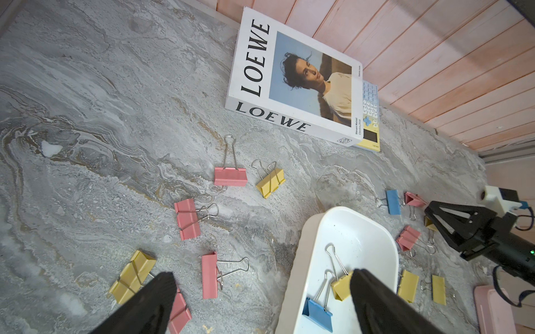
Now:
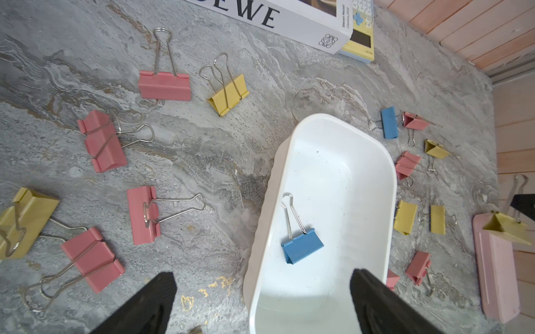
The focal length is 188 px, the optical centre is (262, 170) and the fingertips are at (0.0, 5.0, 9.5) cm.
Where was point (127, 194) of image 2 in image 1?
[201, 258]
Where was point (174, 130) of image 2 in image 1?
[232, 208]
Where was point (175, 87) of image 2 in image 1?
[238, 180]
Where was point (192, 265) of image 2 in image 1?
[236, 316]
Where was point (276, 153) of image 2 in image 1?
[303, 227]
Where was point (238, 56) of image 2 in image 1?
[278, 152]
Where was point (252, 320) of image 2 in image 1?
out of view
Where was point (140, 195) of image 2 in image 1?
[212, 260]
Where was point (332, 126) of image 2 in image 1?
[348, 214]
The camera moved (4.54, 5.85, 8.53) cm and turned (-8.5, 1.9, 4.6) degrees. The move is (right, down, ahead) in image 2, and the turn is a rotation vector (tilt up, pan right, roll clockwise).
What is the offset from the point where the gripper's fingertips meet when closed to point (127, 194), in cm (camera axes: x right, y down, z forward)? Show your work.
In image 1: (201, 258)
Lens distortion: small
Without the rotation = (201, 258) rotated by (8.5, -1.9, -4.6) degrees = (204, 231)
Parallax in x = 204 - 127 = 77 px
Pixels from centre = 204 - 262 = -58 px
Depth = (focal length × move right - pixels from centre × move ahead) / parallax = (188 × 4.54 - (-58) × 8.53) / 77 = (853.52 - (-494.74)) / 77 = 1348.26 / 77 = 17.5 cm
Right of the camera = (x - centre x) × depth / focal length = (127 - 262) × 17.5 / 188 = -12.6 cm
Down from the camera = (y - centre y) × depth / focal length = (194 - 170) × 17.5 / 188 = 2.2 cm
From the fingertips = (right, down, depth) - fingertips = (-12.6, 2.2, 17.5) - (0.0, 5.0, 9.5) = (-12.6, -2.8, 8.0) cm
Between the fingers? no
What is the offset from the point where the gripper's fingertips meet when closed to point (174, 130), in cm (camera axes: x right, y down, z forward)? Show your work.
In image 1: (232, 208)
Lens distortion: small
Without the rotation = (232, 208) rotated by (8.5, -1.9, -4.6) degrees = (228, 182)
Parallax in x = 228 - 174 = 54 px
Pixels from centre = 228 - 262 = -34 px
Depth = (focal length × move right - pixels from centre × move ahead) / parallax = (188 × 4.54 - (-34) × 8.53) / 54 = (853.52 - (-290.02)) / 54 = 1143.54 / 54 = 21.2 cm
Right of the camera ≈ -9.9 cm
Down from the camera ≈ -4.3 cm
From the fingertips = (right, down, depth) - fingertips = (-9.9, -4.3, 21.2) - (0.0, 5.0, 9.5) = (-9.9, -9.3, 11.7) cm
Between the fingers? no
